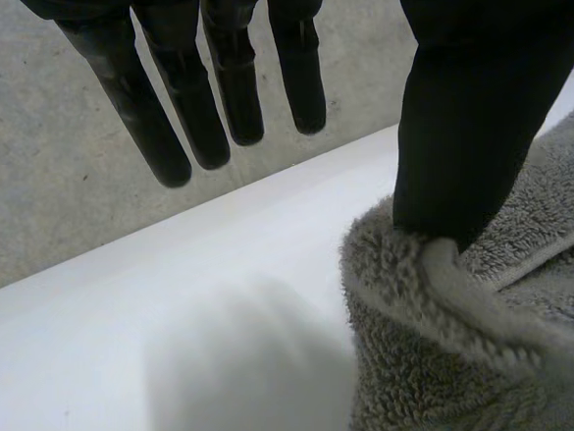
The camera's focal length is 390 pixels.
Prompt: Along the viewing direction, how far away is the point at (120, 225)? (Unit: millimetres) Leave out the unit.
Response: 580

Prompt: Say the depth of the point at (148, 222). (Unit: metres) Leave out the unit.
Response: 0.595

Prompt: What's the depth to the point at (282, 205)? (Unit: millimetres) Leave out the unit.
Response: 489

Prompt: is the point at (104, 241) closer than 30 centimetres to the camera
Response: No

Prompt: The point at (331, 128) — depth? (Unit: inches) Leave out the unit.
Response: 27.4

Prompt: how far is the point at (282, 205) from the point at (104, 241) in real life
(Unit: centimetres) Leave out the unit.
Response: 28.2

